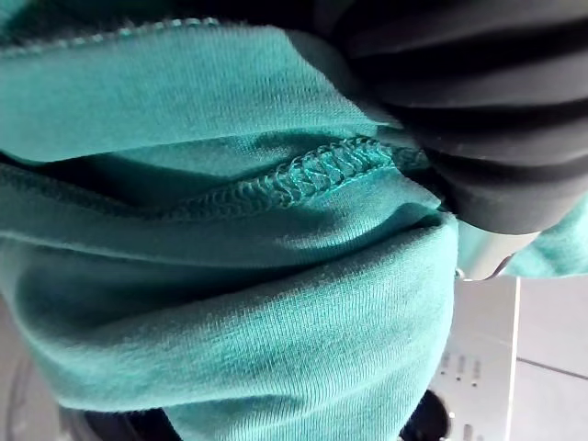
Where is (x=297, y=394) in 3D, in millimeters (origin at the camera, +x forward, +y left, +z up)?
(64, 1, -39)

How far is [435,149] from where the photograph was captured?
66 mm

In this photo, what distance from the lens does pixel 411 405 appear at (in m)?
0.080

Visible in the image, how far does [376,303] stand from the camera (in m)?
0.069

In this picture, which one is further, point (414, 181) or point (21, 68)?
point (414, 181)

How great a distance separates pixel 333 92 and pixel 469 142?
1.24 inches

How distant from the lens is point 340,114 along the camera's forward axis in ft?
0.208

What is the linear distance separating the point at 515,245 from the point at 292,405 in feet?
0.249

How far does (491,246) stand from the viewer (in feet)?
0.270

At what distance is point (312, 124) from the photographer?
0.065 metres

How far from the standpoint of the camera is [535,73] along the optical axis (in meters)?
0.048

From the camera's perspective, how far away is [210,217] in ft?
0.218

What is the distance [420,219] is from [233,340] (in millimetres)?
57

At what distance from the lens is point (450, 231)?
7.7 centimetres

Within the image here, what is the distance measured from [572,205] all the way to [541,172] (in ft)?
0.055

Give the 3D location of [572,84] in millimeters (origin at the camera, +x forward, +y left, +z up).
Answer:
(47, -47, 25)

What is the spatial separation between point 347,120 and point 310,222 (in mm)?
25

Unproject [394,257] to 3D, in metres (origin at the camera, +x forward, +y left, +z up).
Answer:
(0.070, -0.024, -0.008)

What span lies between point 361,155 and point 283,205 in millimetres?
24
